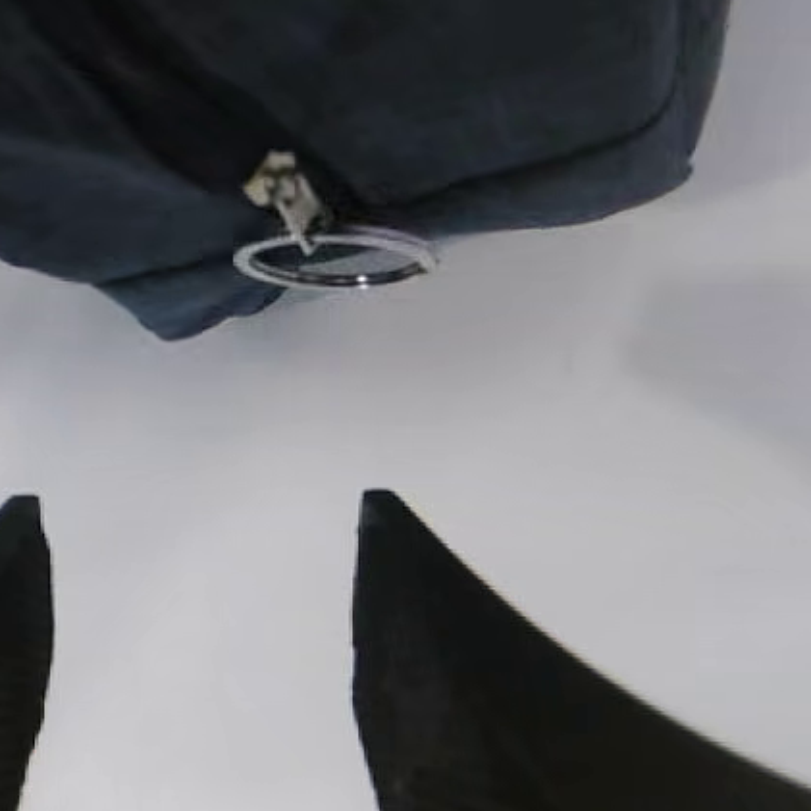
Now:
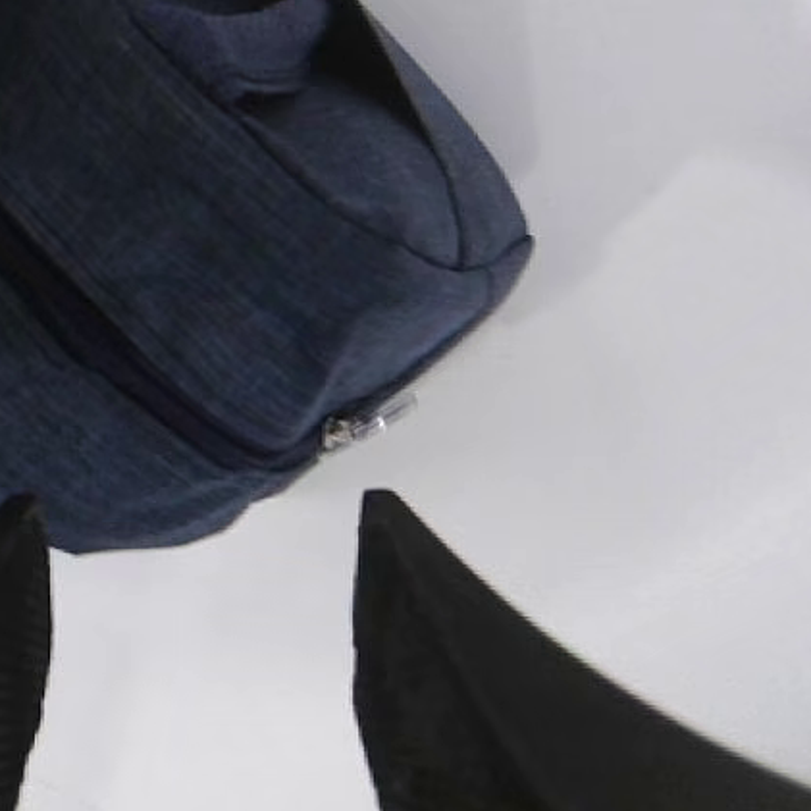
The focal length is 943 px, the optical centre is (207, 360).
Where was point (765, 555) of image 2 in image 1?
out of view
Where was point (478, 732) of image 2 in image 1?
on the gripper
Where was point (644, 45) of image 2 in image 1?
out of view
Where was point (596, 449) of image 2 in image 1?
[728, 660]
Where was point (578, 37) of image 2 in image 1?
out of view
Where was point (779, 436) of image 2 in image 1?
out of view
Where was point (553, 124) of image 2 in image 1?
out of view
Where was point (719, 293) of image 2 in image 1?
out of view
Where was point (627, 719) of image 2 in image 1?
on the gripper
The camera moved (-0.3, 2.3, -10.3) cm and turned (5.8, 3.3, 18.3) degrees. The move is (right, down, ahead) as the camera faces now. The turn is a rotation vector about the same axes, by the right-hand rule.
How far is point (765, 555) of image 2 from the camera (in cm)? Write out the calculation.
In image 1: out of view, so can't triangulate
Estimated depth ≈ 32.3 cm
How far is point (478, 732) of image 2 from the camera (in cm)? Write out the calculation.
In image 1: it moves with the camera, so can't triangulate
Estimated depth ≈ 7.2 cm
